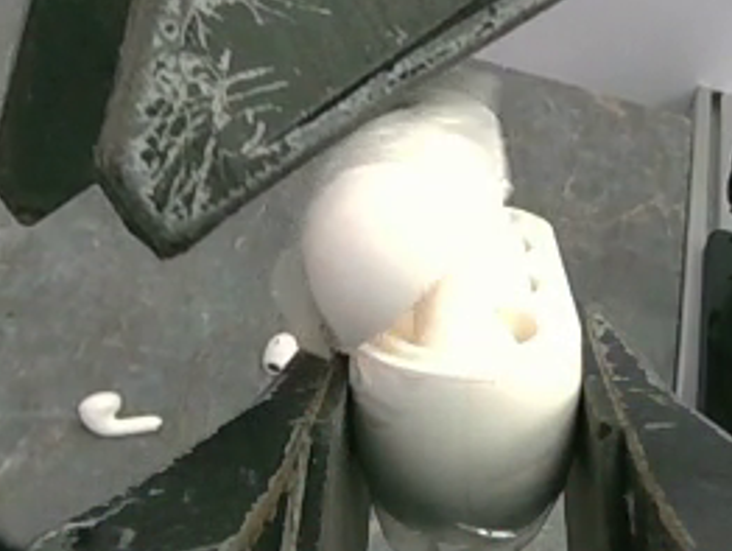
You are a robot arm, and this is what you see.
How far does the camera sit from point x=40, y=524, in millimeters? 414
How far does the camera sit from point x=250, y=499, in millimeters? 87
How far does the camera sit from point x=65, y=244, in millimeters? 541
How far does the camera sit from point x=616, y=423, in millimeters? 102
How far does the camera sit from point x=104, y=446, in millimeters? 448
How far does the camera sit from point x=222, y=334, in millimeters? 508
